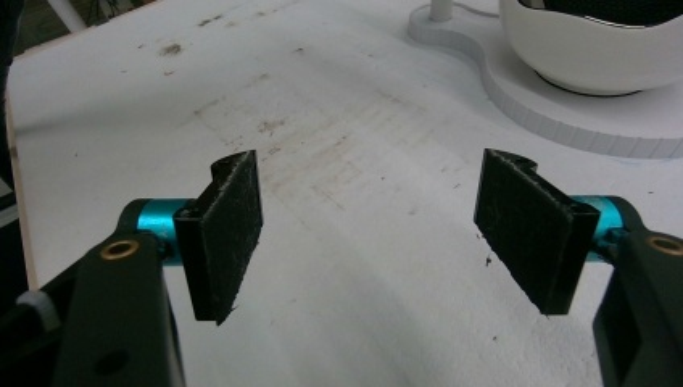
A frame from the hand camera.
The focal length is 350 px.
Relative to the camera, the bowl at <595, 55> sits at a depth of 7.2 inches.
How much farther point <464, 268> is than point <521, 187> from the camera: 3.3 inches.
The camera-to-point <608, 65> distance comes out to 7.2 inches.
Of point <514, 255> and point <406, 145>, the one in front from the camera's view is point <514, 255>.
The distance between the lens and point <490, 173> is 4.1 inches.
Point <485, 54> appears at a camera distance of 10.5 inches.
